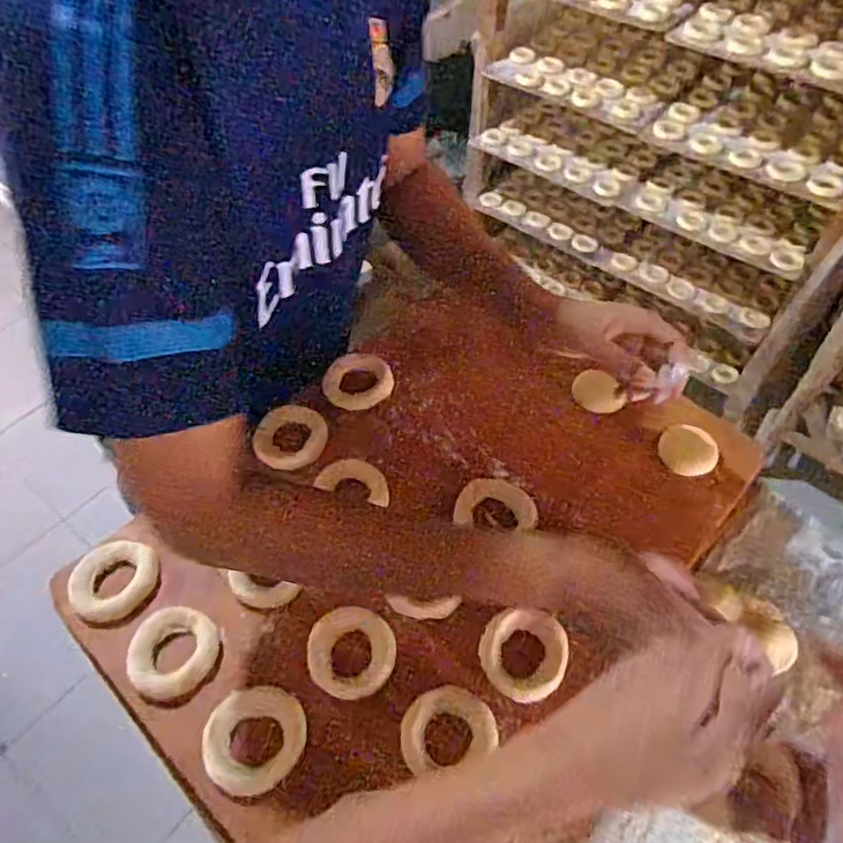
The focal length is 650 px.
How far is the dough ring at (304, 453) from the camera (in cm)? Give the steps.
Edges: (252, 439), (328, 439)
Actual size ≈ 7.9 cm
Size in the image = 328 − 252 = 76 px
Distance from the camera = focal length × actual size ÷ size in the image = 650 × 7.9 ÷ 76 = 67.6 cm
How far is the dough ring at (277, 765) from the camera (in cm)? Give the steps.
Edges: (254, 687), (254, 797)
Actual size ≈ 8.8 cm
Size in the image = 797 − 687 = 110 px
Distance from the camera = focal length × actual size ÷ size in the image = 650 × 8.8 ÷ 110 = 52.0 cm
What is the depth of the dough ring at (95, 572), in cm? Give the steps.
Edges: (66, 583), (157, 582)
Actual size ≈ 8.4 cm
Size in the image = √((157 − 66)² + (583 − 582)²) = 91 px
Distance from the camera = focal length × actual size ÷ size in the image = 650 × 8.4 ÷ 91 = 60.0 cm
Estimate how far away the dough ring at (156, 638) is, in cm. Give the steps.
Edges: (171, 606), (171, 703)
Actual size ≈ 8.3 cm
Size in the image = 703 − 606 = 97 px
Distance from the camera = focal length × actual size ÷ size in the image = 650 × 8.3 ÷ 97 = 55.6 cm
